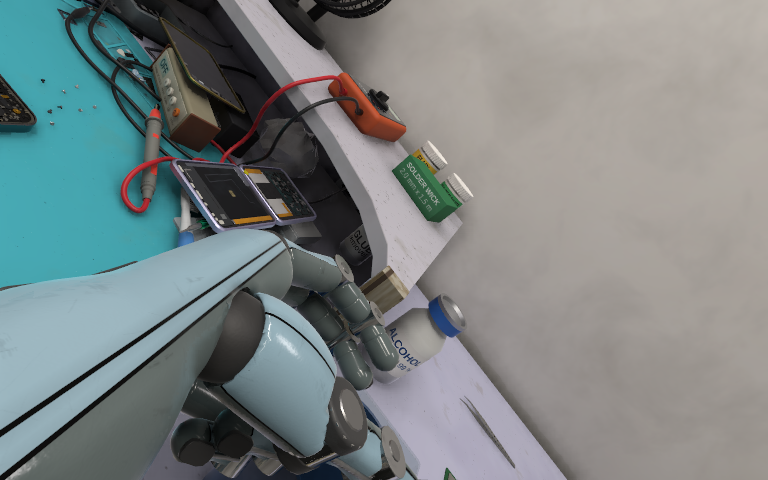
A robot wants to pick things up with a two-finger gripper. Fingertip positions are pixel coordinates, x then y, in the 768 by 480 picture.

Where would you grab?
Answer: [[116, 124], [177, 157]]

